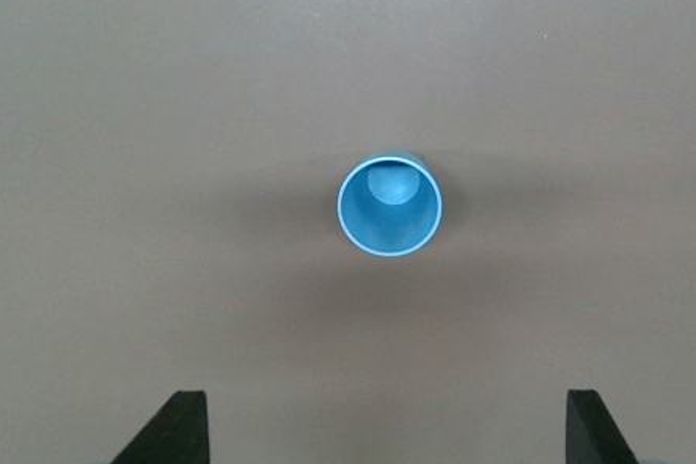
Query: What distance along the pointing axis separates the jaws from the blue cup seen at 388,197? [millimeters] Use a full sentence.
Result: The along-axis distance from the fingertips to the blue cup seen at 388,197 works out to 398 millimeters.
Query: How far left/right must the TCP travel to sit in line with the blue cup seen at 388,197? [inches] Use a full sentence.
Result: The left/right gap between the gripper fingers and the blue cup seen at 388,197 measures 1.0 inches left.
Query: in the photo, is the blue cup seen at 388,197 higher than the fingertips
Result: Yes.
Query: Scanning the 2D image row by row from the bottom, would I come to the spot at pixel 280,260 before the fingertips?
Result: No.
